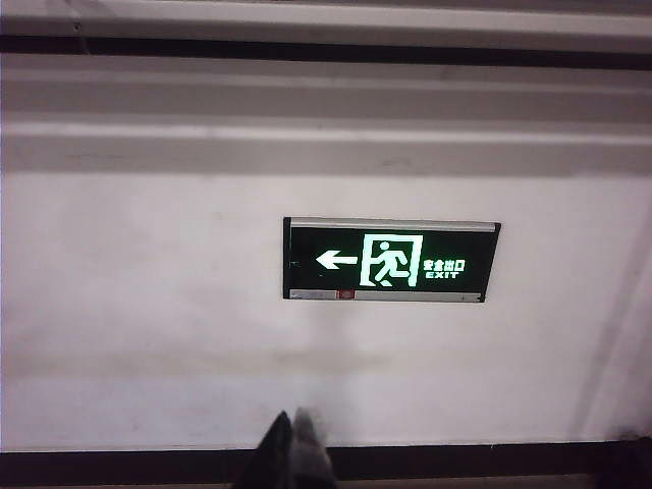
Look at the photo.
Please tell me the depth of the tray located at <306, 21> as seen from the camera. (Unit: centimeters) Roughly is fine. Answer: 36 centimeters
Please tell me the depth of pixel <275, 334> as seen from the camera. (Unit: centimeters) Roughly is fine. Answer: 61 centimeters
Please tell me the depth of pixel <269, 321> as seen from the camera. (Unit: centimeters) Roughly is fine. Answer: 60 centimeters
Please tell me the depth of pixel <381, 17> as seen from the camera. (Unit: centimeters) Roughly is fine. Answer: 36 centimeters
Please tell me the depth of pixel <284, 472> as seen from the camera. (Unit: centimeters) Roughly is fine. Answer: 8 centimeters
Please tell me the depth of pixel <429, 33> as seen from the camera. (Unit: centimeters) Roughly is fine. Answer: 36 centimeters
